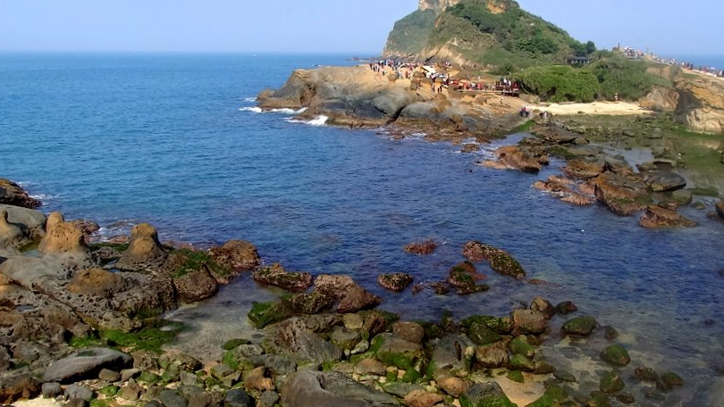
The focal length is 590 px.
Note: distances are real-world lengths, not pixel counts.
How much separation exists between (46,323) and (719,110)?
203 feet

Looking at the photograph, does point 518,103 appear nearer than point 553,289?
No

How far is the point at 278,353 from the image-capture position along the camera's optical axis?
21015 mm

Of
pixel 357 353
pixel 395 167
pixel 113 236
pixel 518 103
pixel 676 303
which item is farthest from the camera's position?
pixel 518 103

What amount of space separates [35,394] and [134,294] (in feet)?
22.2

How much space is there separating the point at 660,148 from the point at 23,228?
50.2 meters

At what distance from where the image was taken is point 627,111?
2919 inches

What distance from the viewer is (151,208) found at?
125 feet

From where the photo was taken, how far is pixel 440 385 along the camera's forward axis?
62.0 ft

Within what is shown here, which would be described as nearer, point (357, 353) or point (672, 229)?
point (357, 353)

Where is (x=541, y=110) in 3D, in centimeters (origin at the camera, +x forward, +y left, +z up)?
(7357, -2258, 1177)

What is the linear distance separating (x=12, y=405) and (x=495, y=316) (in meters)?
16.7

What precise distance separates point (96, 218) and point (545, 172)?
1285 inches

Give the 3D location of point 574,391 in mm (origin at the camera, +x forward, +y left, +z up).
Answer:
(18818, -6763, -5984)

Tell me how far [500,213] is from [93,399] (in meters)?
25.9

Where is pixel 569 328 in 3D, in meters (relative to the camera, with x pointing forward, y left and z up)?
(22.58, -7.97, -4.80)

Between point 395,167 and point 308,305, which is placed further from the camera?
point 395,167

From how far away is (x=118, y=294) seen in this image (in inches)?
968

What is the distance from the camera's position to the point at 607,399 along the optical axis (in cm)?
1814

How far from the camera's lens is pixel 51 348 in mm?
20769

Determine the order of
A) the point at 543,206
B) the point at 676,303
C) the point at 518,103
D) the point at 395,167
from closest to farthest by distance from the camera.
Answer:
1. the point at 676,303
2. the point at 543,206
3. the point at 395,167
4. the point at 518,103

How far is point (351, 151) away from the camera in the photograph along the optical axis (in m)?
55.6

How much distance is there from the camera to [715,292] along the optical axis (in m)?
26.1
